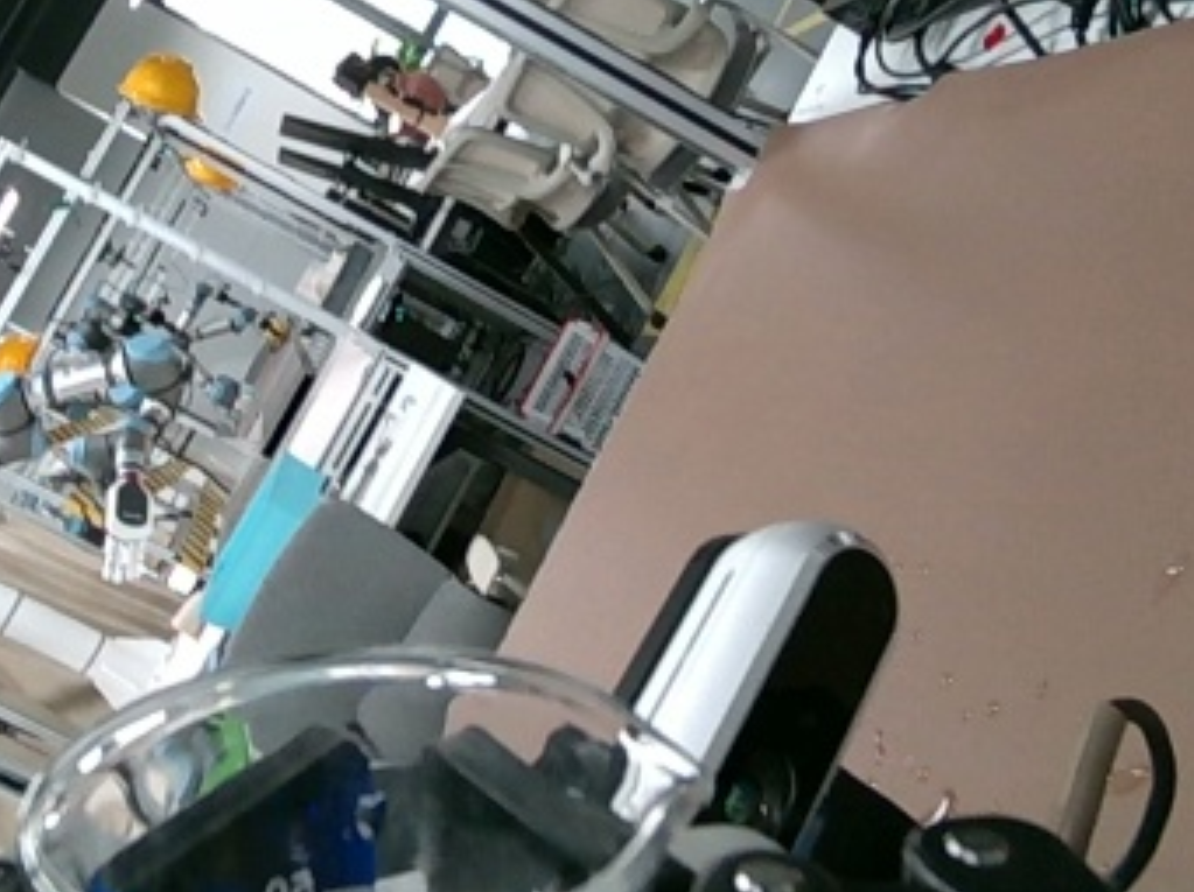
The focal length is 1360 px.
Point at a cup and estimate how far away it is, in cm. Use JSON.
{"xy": [358, 872], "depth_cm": 13.4}
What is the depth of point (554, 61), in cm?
131.6
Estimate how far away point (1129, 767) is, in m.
0.50
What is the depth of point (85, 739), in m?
0.13
